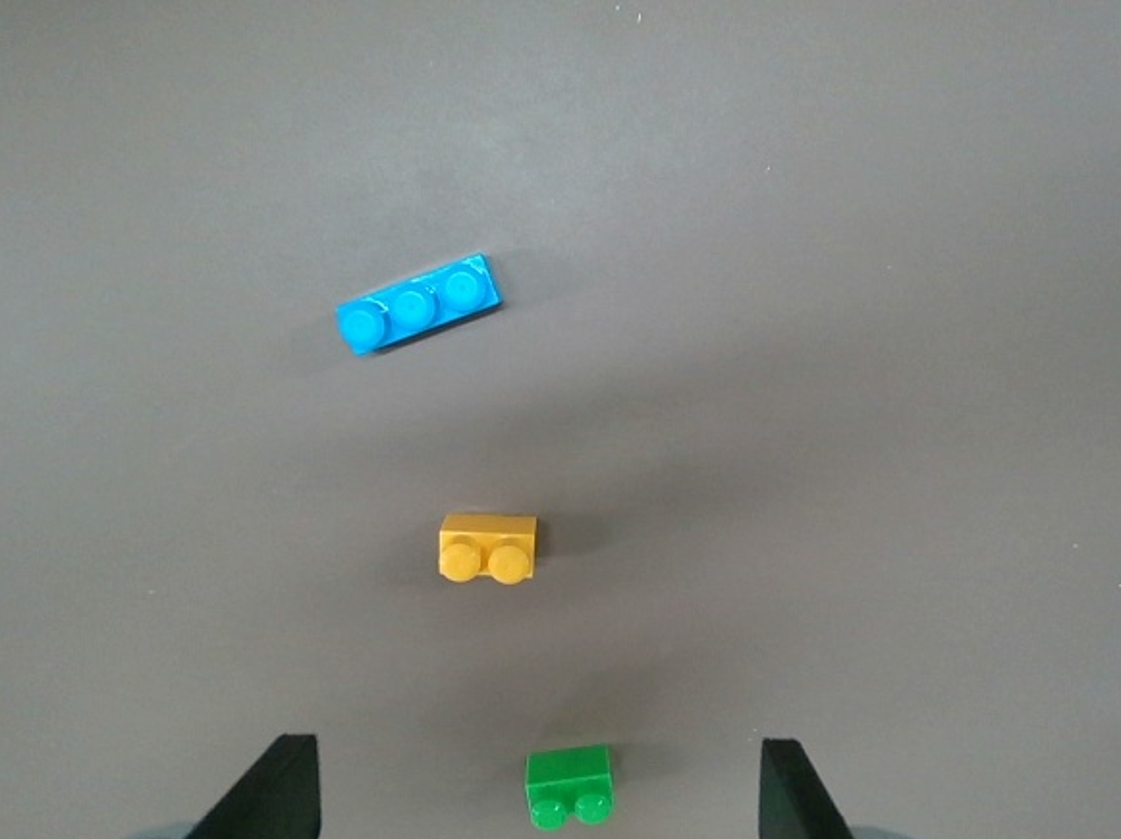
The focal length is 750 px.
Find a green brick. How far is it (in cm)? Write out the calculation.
Location: (570, 782)
Edge pixels: (528, 793), (612, 782)
Size in the image = √((612 - 528)² + (793 - 782)²) = 85 px
Real size ≈ 6.1 cm
Distance = focal length × real size / size in the image = 750 × 6.1 / 85 = 53.8 cm
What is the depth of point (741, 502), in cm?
53.3
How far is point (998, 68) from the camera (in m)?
0.465
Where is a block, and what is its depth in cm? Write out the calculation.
Location: (437, 299)
Edge pixels: (343, 334), (493, 279)
Size in the image = √((493 - 343)² + (334 - 279)²) = 160 px
Real size ≈ 9.4 cm
Distance = focal length × real size / size in the image = 750 × 9.4 / 160 = 44.1 cm
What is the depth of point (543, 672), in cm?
56.0
